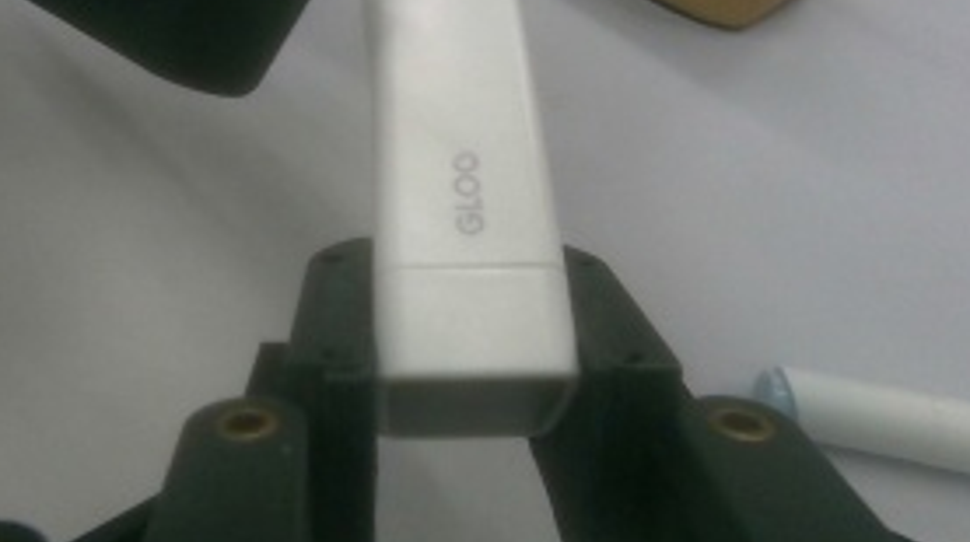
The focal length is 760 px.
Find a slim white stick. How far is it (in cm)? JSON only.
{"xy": [950, 435], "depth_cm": 13.4}
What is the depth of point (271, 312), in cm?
15.6
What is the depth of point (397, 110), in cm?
8.1
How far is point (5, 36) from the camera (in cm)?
20.6
